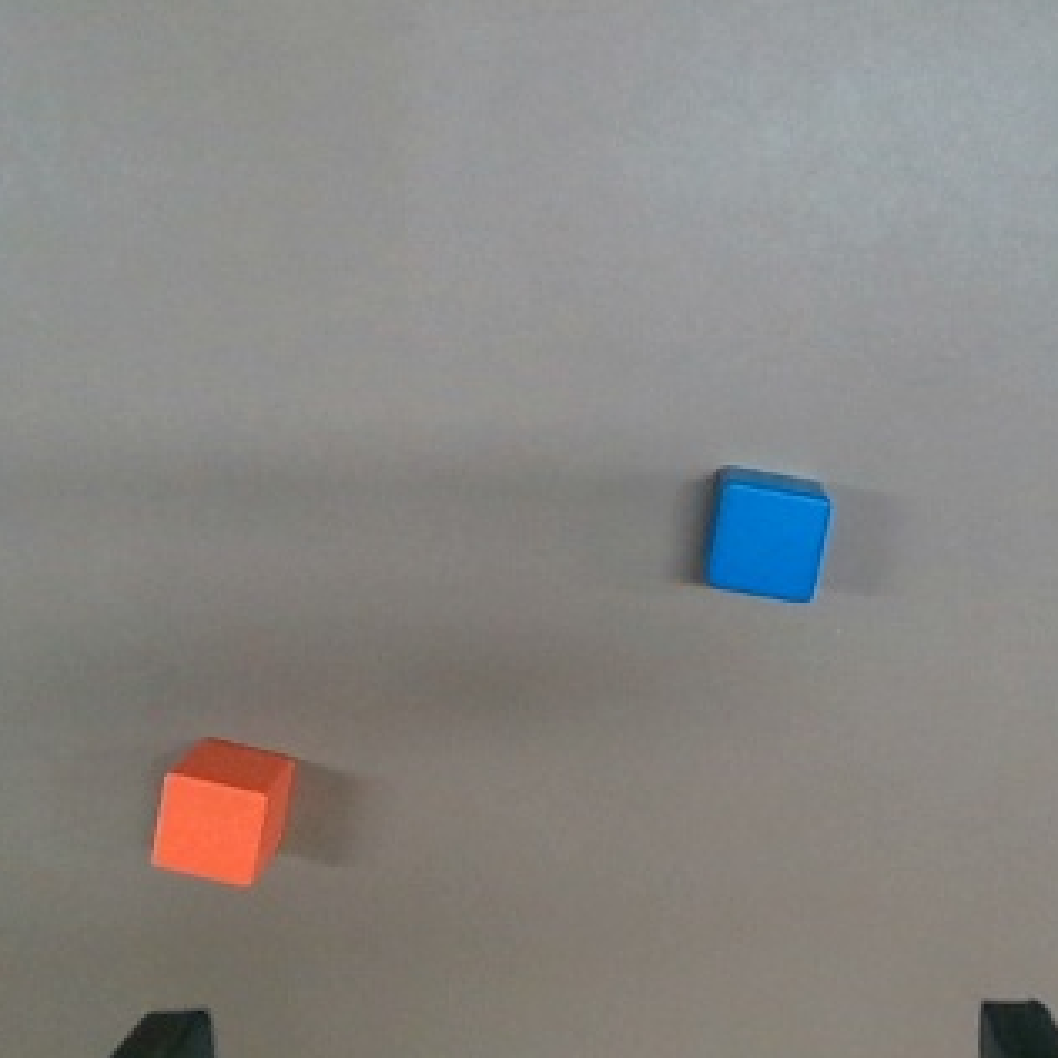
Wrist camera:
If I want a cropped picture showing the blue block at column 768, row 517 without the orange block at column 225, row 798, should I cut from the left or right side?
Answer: Left
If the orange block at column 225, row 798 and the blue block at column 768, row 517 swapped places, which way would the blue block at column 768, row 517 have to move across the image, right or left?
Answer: Left
